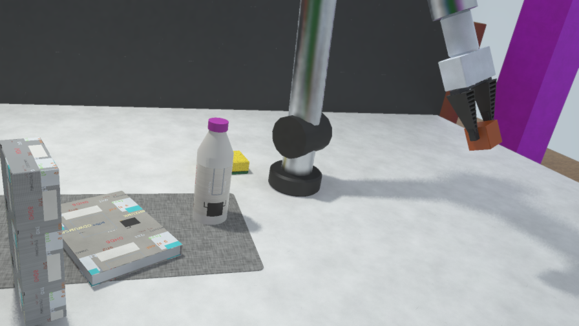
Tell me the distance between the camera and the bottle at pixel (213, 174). 66.2cm.
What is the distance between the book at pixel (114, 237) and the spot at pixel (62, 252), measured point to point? 14.8cm.
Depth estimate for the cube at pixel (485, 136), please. 61.5cm.
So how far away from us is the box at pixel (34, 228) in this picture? 42.2cm.
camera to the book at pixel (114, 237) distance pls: 59.6cm.
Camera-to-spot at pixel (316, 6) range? 73.0cm.
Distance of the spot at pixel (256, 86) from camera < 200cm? Yes.
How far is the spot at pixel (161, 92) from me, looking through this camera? 118.8cm.
